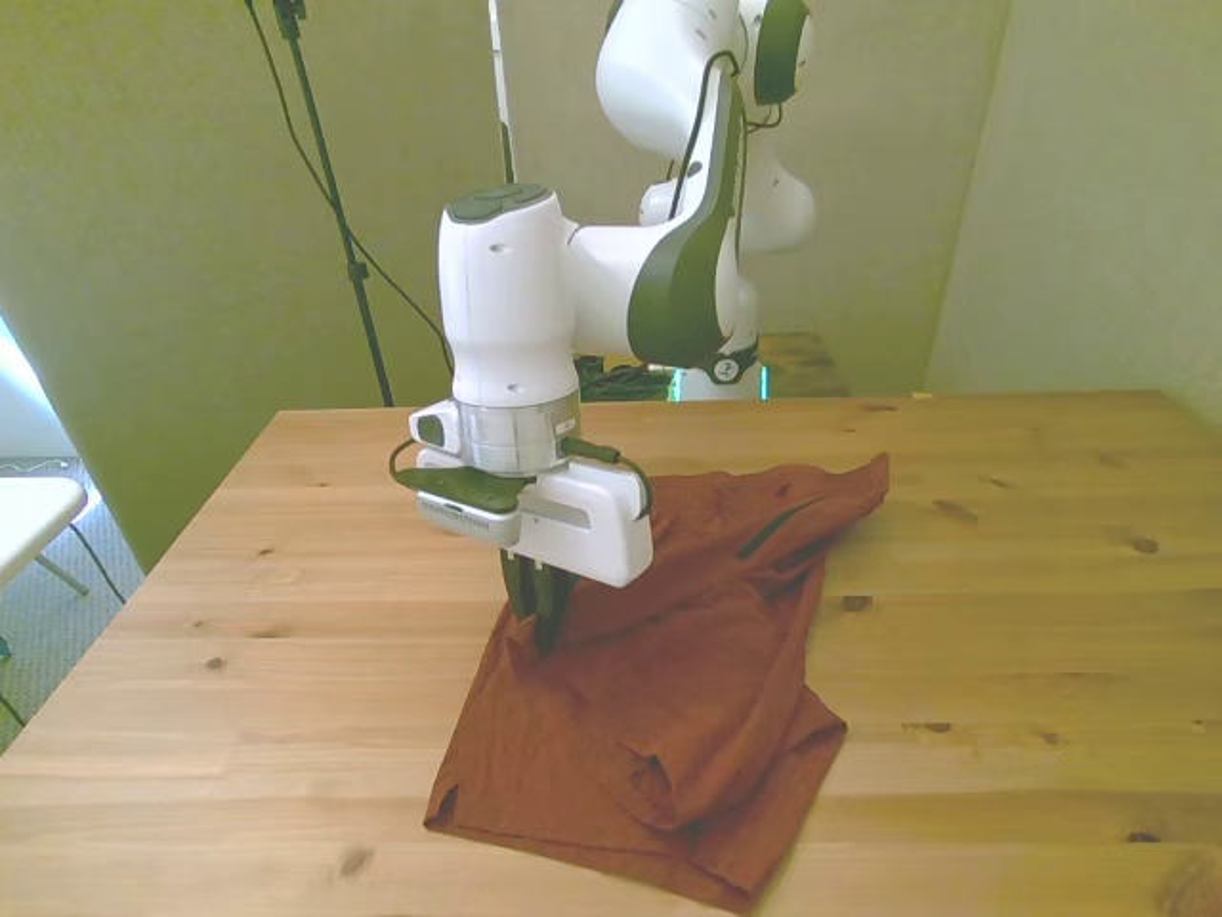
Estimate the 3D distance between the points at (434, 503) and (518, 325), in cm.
19.8
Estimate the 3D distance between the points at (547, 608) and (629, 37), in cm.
45.9
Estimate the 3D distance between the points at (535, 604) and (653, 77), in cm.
42.1
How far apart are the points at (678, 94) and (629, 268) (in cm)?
17.5
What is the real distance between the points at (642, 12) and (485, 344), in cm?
33.8
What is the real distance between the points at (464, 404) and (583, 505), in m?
0.10
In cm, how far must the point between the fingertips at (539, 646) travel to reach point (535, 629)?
2.9
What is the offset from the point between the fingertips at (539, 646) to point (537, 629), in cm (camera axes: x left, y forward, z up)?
-0.1, -2.4, 1.9
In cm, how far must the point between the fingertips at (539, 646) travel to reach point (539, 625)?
3.6
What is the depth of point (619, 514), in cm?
49.1
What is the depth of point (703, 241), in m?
0.50
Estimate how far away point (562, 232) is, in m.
0.47
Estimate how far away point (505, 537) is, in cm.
56.3
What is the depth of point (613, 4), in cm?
76.5
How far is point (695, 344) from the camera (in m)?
0.51
